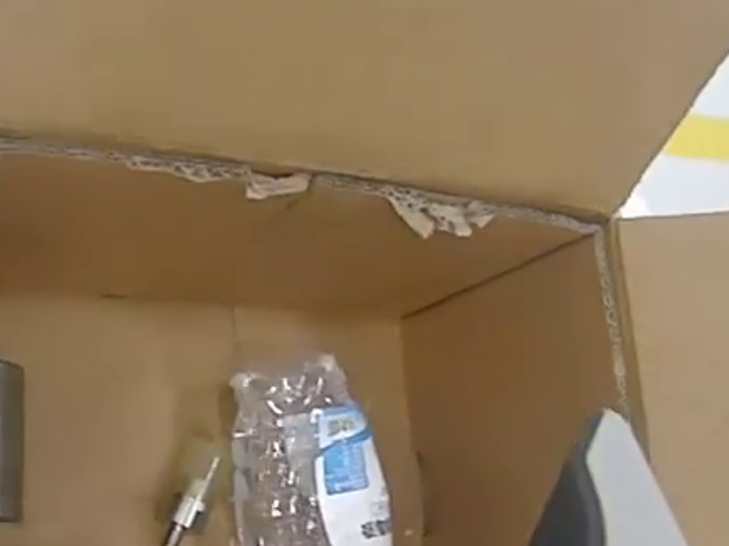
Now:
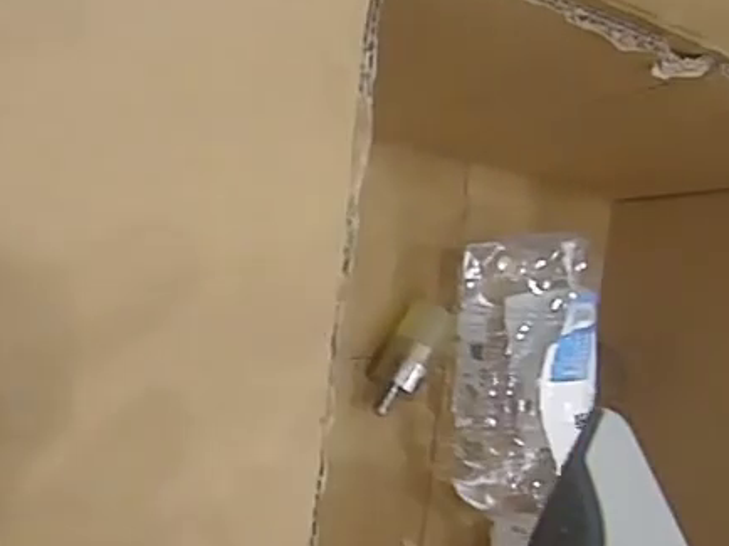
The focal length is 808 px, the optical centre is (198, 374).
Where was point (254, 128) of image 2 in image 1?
out of view
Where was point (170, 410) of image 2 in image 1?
out of view
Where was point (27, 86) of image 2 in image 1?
out of view
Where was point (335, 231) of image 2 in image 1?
out of view
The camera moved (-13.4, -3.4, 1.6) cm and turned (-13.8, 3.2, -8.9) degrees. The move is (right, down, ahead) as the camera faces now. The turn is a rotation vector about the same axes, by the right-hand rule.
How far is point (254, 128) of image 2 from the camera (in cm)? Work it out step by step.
Match in image 1: out of view, so can't triangulate
Depth by eye ≈ 18.1 cm
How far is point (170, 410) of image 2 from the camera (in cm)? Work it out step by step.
Match in image 1: out of view, so can't triangulate
Depth by eye ≈ 17.4 cm
